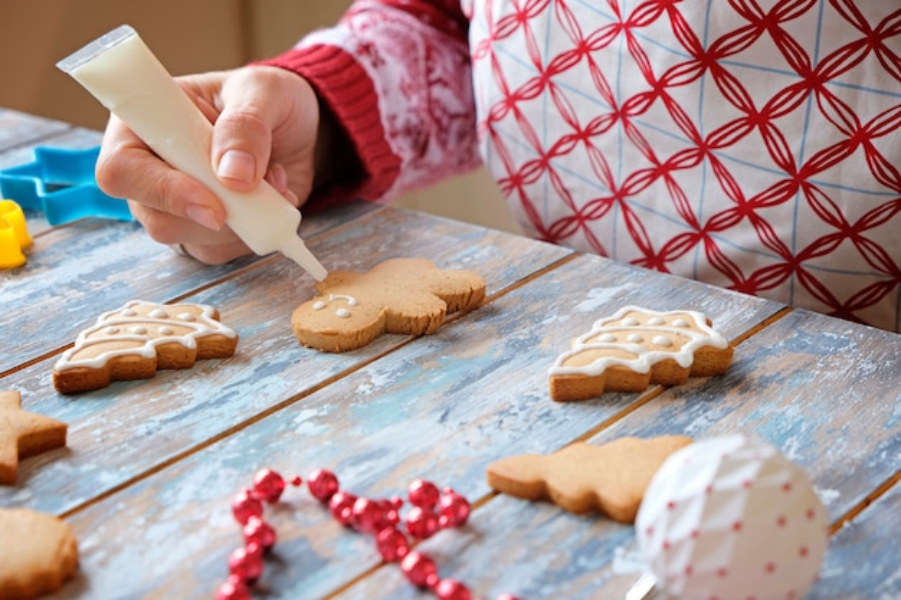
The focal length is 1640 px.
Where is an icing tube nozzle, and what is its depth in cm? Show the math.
Pixel: (183, 137)
Edges: (91, 42), (321, 278)
Size in the image = sqrt((321 - 91)**2 + (278 - 42)**2) = 330 px
Actual size ~ 12.5 cm
Depth = focal length * actual size / size in the image = 1640 * 12.5 / 330 = 62.1 cm
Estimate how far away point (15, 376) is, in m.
0.593
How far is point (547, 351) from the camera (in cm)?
59.1
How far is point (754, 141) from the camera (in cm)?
67.4
